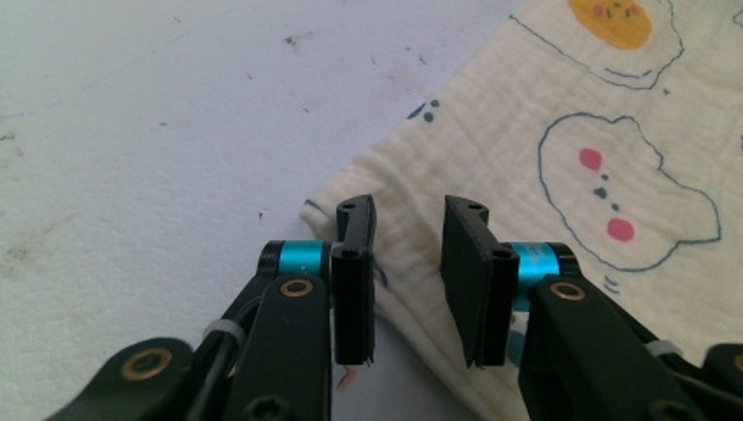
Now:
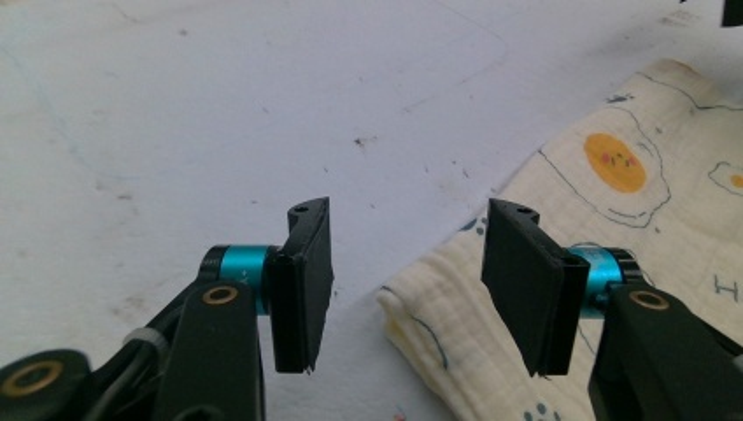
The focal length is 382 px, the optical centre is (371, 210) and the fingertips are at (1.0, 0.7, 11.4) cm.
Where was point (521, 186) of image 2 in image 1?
[484, 57]
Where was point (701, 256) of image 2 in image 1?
[724, 116]
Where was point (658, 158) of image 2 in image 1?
[667, 4]
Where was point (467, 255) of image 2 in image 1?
[411, 151]
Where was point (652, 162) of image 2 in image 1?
[660, 9]
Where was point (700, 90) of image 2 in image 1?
out of view
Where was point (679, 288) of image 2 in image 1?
[694, 156]
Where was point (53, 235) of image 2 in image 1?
out of view
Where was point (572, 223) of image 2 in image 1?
[556, 91]
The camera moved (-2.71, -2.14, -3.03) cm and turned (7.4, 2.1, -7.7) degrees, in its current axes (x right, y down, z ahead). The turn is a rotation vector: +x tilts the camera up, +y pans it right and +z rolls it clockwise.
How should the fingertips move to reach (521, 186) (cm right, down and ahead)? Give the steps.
In image 1: (484, 57)
Lens distortion: small
With the camera's turn undone = (484, 57) rotated by (-7.4, -2.1, 7.7) degrees = (480, 127)
Disparity in y = 127 - 186 = -59 px
Pixels from centre = 127 - 210 = -83 px
Depth = (focal length · move down - pixels from centre · move ahead) / disparity = (382 · (-2.14) - (-83) · (-3.03)) / (-59) = (-817.48 - 251.49) / (-59) = -1068.97 / (-59) = 18.1 cm
Right of the camera = (x - centre x) · depth / focal length = (521 - 371) · 18.1 / 382 = 7.1 cm
Down from the camera = (y - centre y) · depth / focal length = (186 - 210) · 18.1 / 382 = -1.1 cm
Offset = (right, down, depth) - fingertips = (7.1, -1.1, 18.1) - (1.0, 0.7, 11.4) = (6.1, -1.8, 6.7) cm
Would the fingertips close on that exact spot? no
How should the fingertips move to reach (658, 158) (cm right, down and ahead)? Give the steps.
In image 1: (667, 4)
Lens distortion: small
With the camera's turn undone = (667, 4) rotated by (-7.4, -2.1, 7.7) degrees = (651, 105)
Disparity in y = 105 - 158 = -53 px
Pixels from centre = 105 - 210 = -105 px
Depth = (focal length · move down - pixels from centre · move ahead) / disparity = (382 · (-2.14) - (-105) · (-3.03)) / (-53) = (-817.48 - 318.15) / (-53) = -1135.63 / (-53) = 21.4 cm
Right of the camera ≈ 16.2 cm
Down from the camera ≈ -3.0 cm
Offset = (right, down, depth) - fingertips = (16.2, -3.0, 21.4) - (1.0, 0.7, 11.4) = (15.2, -3.7, 10.0) cm
Would the fingertips close on that exact spot? no
